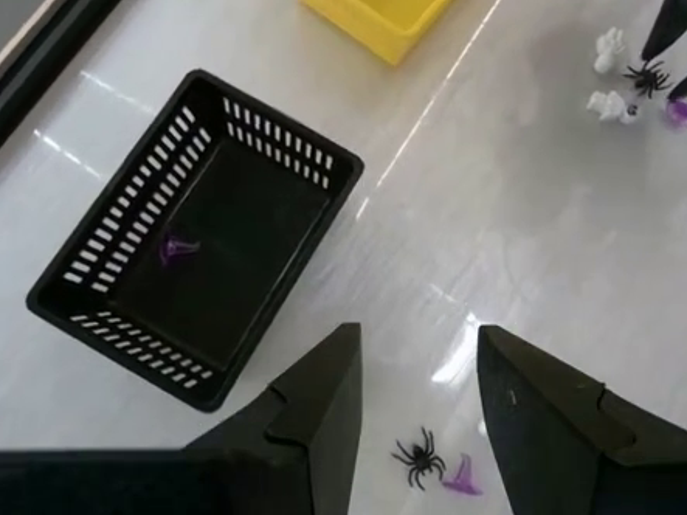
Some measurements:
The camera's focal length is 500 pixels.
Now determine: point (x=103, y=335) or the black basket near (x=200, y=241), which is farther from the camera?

the black basket near (x=200, y=241)

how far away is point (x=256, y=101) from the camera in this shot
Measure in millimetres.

281 mm

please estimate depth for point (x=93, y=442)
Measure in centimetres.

29.9 cm

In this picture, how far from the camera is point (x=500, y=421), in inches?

3.5 in

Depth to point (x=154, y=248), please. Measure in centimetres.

31.6 cm

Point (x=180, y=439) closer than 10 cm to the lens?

no

